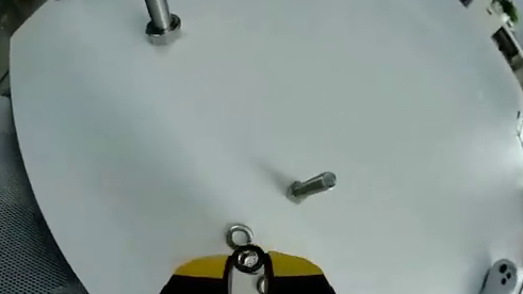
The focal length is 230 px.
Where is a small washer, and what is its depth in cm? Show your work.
Location: (237, 230)
Edge pixels: (225, 239), (251, 231)
Size in the image = √((251 - 225)² + (239 - 231)²) = 27 px
Actual size ≈ 1.9 cm
Distance from the camera = focal length × actual size / size in the image = 230 × 1.9 / 27 = 16.2 cm
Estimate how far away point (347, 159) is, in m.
0.17
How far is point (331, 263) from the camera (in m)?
0.15
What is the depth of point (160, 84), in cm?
18.5
